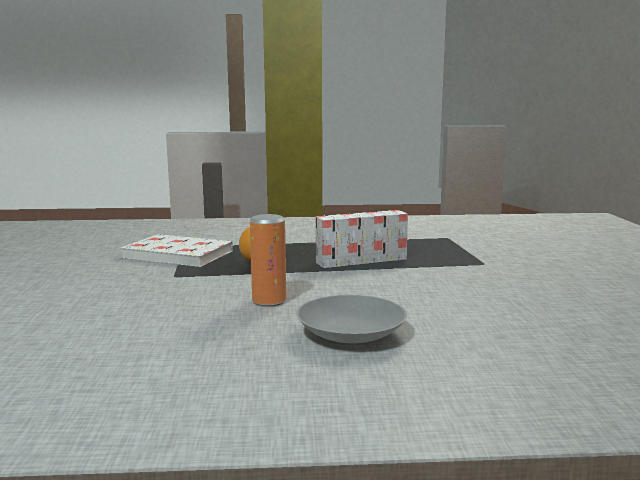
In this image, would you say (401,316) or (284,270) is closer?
(401,316)

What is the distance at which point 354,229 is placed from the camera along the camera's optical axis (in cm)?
113.8

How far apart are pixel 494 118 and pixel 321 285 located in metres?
5.137

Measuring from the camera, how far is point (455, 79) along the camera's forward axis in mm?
6229

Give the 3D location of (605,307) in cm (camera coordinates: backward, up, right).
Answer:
(-93.1, -10.2, 42.9)

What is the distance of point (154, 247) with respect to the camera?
1205 mm

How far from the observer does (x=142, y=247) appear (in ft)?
3.954

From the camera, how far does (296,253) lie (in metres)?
1.238

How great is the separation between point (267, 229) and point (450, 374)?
13.49 inches

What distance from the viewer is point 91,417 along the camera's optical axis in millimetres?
624

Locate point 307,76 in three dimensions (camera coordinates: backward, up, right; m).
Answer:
(-2.636, 0.696, -0.053)

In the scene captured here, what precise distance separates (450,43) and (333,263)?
5642 mm

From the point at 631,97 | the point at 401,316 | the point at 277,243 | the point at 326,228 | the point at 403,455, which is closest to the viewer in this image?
the point at 403,455

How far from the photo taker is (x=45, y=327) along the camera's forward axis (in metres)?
0.860

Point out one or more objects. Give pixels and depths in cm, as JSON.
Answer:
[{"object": "box", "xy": [361, 238], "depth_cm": 114.7}, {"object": "bowl", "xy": [351, 317], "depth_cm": 87.8}]

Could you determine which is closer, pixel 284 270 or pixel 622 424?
pixel 622 424

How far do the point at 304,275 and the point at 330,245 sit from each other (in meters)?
0.078

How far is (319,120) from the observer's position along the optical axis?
8.800ft
